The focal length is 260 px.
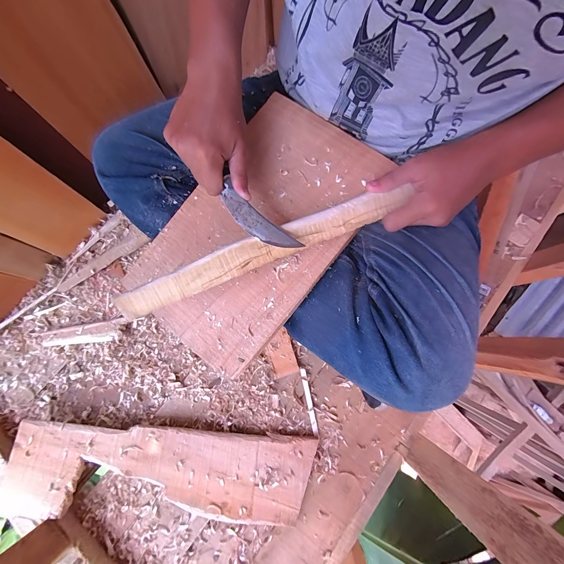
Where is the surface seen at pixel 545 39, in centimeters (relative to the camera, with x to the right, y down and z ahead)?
(16.4, -15.1, 16.3)

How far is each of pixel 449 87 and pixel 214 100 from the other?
0.215 metres

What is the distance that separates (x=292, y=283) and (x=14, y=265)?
486 millimetres

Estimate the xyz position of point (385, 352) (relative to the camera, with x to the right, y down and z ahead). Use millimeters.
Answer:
(101, 68, 256)

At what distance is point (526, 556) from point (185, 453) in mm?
407

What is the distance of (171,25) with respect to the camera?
0.420 meters

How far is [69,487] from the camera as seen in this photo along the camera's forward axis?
0.392 meters

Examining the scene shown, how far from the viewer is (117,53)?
15.28 inches

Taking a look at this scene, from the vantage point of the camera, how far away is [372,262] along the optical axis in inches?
11.68

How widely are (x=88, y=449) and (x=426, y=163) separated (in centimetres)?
60.9

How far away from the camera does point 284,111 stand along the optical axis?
13.82 inches

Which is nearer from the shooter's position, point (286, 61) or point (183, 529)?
point (286, 61)

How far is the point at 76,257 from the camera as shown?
1.655ft

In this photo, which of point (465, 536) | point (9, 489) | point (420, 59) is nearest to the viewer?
point (420, 59)

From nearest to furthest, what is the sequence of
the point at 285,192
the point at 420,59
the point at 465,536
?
the point at 420,59
the point at 285,192
the point at 465,536

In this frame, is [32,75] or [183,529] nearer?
[32,75]

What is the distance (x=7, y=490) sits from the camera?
384mm

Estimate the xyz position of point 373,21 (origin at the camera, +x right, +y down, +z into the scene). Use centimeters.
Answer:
(7.2, -20.4, 20.6)

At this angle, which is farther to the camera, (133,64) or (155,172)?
(133,64)

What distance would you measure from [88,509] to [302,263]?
20.39 inches

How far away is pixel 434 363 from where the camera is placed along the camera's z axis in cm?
24.1

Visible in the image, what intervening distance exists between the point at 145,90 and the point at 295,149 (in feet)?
1.024

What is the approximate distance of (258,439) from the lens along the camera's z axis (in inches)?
16.75
